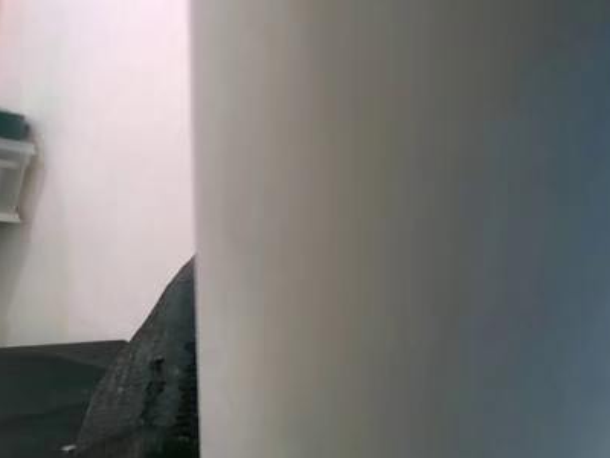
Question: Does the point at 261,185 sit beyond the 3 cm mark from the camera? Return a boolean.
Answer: true

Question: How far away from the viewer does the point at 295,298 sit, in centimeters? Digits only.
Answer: 6.3

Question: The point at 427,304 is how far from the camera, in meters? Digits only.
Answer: 0.058

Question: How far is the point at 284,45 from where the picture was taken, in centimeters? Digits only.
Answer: 5.9

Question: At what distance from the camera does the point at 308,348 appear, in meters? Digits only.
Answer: 0.062

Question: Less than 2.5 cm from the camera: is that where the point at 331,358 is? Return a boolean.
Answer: false

